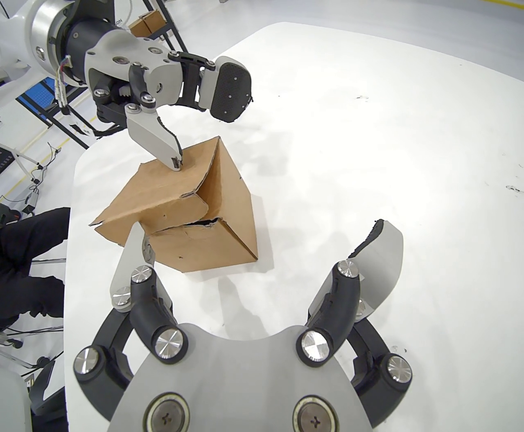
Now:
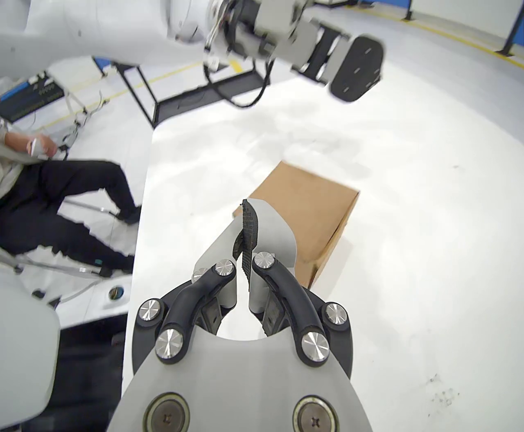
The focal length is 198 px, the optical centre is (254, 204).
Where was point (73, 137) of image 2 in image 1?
[35, 195]
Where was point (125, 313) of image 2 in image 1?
hidden
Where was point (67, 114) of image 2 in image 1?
[23, 175]
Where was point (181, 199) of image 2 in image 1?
hidden
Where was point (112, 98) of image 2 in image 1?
[62, 145]
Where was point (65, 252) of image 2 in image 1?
[43, 312]
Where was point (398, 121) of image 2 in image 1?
[305, 74]
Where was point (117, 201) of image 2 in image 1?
hidden
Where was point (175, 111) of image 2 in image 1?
hidden
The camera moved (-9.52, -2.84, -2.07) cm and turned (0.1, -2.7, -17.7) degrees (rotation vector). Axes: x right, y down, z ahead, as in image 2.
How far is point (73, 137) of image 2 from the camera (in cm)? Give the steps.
Same point in image 1: (35, 195)
Lens distortion: too large to triangulate
Depth ≈ 178.7 cm
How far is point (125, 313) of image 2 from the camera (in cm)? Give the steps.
Same point in image 1: hidden, so can't triangulate
Depth ≈ 52.5 cm
